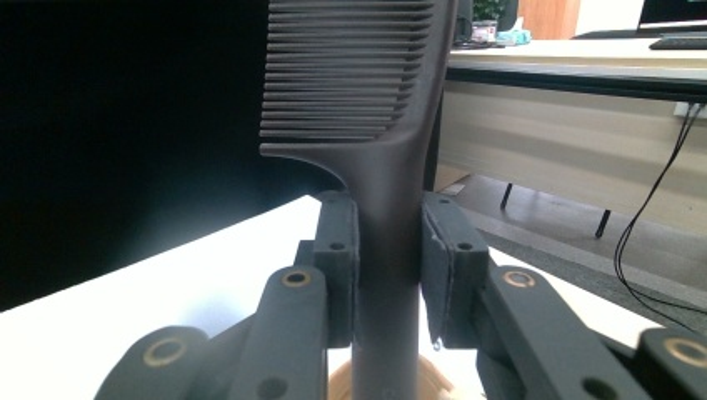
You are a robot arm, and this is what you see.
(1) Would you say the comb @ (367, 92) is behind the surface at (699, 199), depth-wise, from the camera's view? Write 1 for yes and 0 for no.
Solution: 0
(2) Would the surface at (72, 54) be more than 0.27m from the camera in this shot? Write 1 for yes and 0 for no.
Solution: 1
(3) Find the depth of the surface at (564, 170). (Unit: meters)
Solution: It's 1.319m away.
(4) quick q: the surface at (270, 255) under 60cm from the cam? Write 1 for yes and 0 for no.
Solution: 1
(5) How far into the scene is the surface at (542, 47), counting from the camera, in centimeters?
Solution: Depth: 140.5cm.
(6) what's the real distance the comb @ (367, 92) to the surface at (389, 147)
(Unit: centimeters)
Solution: ~1.4cm
